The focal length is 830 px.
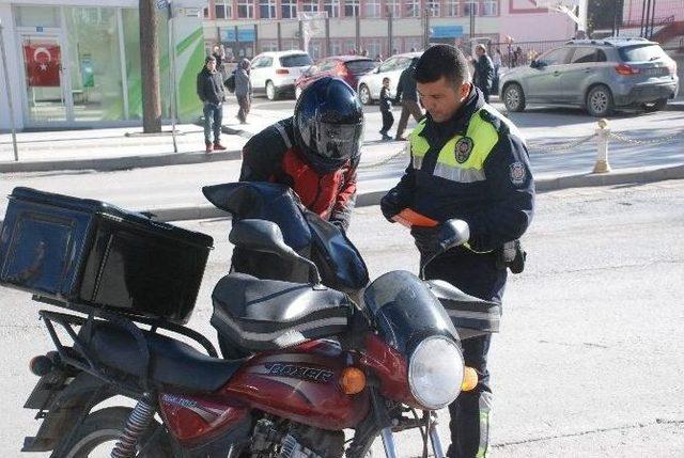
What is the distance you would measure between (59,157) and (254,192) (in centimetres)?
1377

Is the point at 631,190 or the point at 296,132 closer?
the point at 296,132

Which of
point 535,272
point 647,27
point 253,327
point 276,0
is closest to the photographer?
point 253,327

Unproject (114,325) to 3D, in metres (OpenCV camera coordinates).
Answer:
(-0.79, 0.33, 2.90)

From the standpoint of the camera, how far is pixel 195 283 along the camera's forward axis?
10.3 feet

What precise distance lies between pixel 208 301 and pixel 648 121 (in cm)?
1526

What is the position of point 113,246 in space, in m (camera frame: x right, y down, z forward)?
(-0.78, 0.06, 2.84)

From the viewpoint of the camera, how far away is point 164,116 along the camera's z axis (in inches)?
849

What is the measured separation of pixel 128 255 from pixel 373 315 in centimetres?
107

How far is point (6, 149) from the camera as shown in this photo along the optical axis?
54.4 ft

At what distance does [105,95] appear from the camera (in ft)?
69.8

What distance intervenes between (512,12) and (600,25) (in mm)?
39409

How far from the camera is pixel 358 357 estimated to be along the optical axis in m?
2.32

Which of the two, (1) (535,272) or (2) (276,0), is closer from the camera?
(1) (535,272)

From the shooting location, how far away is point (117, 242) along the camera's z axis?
2846 millimetres

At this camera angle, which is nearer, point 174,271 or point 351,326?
point 351,326

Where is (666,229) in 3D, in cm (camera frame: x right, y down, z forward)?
(339, 0, 873)

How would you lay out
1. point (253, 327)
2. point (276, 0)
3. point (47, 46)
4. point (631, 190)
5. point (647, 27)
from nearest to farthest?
point (253, 327) → point (631, 190) → point (47, 46) → point (647, 27) → point (276, 0)

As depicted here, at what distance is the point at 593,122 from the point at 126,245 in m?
18.0

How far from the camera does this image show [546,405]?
448cm

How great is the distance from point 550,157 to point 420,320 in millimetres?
12206

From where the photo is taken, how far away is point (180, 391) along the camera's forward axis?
104 inches

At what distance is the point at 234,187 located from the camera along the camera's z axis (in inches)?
109
